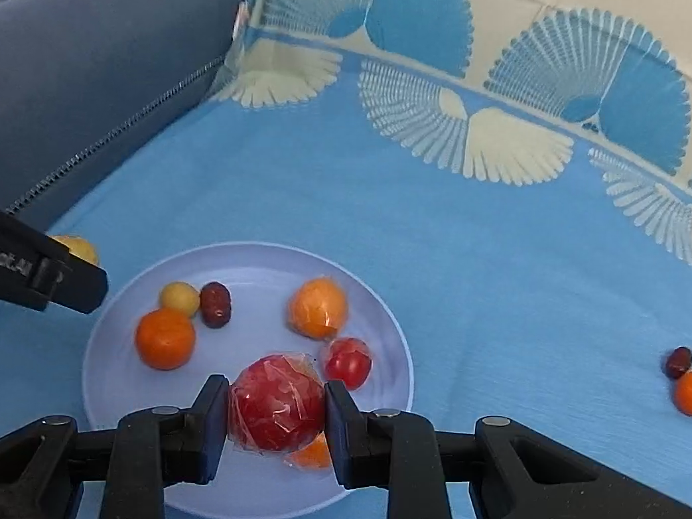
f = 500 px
<question>Test: the plastic-wrapped orange located at column 316, row 306 width greater than 2.1 centimetres?</question>
<answer>yes</answer>
<question>Find the true width of the tangerine located at column 165, row 339. A rough figure will do. Spell it out.</question>
<answer>four centimetres</answer>
<question>At what distance from the camera does the pale yellow round fruit located at column 180, row 294 appear? A rough figure will do. Spell it out.</question>
<answer>thirty-two centimetres</answer>
<question>How far is the plate located at column 253, row 489 from where the picture was taken? A rough figure will do. Spell it out.</question>
<answer>twenty-six centimetres</answer>
